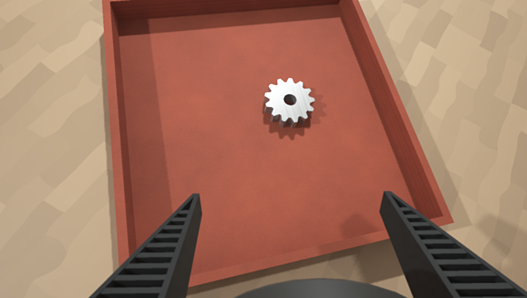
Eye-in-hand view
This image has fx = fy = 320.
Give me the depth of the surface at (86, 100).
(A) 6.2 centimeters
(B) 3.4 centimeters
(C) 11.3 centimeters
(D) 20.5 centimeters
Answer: D
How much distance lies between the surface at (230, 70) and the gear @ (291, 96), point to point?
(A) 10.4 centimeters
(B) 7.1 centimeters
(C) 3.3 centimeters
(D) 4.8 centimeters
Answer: D
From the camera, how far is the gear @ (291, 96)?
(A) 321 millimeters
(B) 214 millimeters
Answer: B
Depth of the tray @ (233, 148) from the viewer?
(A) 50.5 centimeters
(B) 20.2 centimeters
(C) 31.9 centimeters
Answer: B
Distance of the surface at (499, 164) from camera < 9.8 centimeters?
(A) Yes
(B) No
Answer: B
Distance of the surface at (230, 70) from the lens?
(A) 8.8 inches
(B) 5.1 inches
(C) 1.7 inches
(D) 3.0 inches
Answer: A
